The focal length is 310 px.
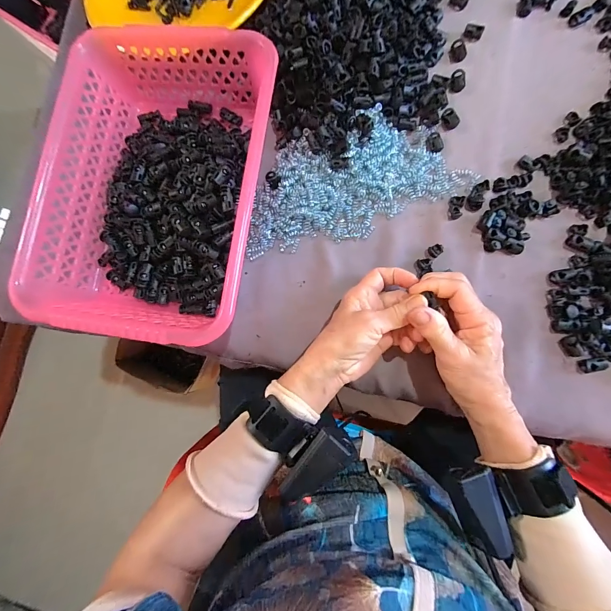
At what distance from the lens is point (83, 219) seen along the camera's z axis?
13.23 inches

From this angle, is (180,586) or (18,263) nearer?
(180,586)

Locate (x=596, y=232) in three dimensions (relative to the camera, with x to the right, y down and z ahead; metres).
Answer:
(0.295, -0.075, 0.327)

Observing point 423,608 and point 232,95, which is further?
point 232,95

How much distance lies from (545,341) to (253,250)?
313mm

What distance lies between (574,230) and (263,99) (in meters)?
0.335

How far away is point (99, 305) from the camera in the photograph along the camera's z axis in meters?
0.321

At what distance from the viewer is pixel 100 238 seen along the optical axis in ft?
1.150

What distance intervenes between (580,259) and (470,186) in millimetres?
129

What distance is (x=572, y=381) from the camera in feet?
1.025

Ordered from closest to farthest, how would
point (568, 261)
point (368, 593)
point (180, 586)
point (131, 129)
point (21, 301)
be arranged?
point (368, 593) < point (180, 586) < point (21, 301) < point (568, 261) < point (131, 129)

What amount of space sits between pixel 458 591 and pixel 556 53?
1.735 feet

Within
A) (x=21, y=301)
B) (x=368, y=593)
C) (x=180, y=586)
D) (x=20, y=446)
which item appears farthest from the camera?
(x=20, y=446)

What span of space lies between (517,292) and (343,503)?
0.267 m

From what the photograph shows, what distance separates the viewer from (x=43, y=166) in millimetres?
298

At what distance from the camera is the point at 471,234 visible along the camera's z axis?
1.094ft

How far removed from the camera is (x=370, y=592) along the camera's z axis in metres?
0.198

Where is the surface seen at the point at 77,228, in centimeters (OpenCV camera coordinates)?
(-24.8, -8.4, 33.1)

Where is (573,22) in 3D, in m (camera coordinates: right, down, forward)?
(0.298, -0.316, 0.358)

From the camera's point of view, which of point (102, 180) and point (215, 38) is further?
point (102, 180)

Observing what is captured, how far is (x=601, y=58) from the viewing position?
350 mm

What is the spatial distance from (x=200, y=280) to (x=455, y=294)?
0.246 meters

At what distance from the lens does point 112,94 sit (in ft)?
1.157
